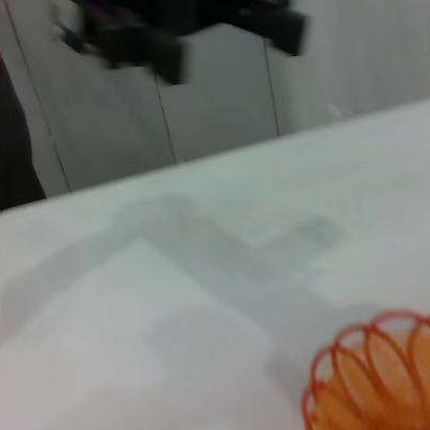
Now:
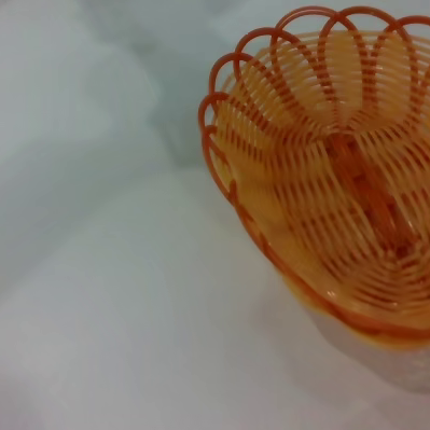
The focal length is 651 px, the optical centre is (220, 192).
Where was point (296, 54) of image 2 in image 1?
[388, 350]
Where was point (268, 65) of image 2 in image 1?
[363, 358]
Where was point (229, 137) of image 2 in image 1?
[327, 426]
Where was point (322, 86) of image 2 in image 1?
[412, 382]
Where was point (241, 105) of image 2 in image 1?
[339, 395]
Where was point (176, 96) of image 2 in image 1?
[273, 371]
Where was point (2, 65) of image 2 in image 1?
[121, 326]
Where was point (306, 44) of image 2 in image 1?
[397, 342]
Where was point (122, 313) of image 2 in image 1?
out of view
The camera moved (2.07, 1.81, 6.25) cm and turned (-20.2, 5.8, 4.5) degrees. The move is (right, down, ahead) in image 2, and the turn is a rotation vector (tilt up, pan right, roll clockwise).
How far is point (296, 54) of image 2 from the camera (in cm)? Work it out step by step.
In image 1: (388, 350)
Lens distortion: small
Without the rotation = (388, 350) rotated by (20.2, -5.8, -4.5) degrees = (319, 106)
Parallax in y = 106 - 54 = 52 px
Pixels from centre = 106 - 192 = -86 px
Depth = (focal length · move down - pixels from centre · move ahead) / parallax = (651 · 1.81 - (-86) · 6.25) / 52 = (1178.31 - (-537.5)) / 52 = 1715.81 / 52 = 33.0 cm
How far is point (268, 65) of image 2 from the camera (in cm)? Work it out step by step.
In image 1: (363, 358)
Lens distortion: small
Without the rotation = (363, 358) rotated by (20.2, -5.8, -4.5) degrees = (295, 115)
Parallax in y = 115 - 65 = 50 px
Pixels from centre = 115 - 192 = -77 px
Depth = (focal length · move down - pixels from centre · move ahead) / parallax = (651 · 1.81 - (-77) · 6.25) / 50 = (1178.31 - (-481.25)) / 50 = 1659.56 / 50 = 33.2 cm
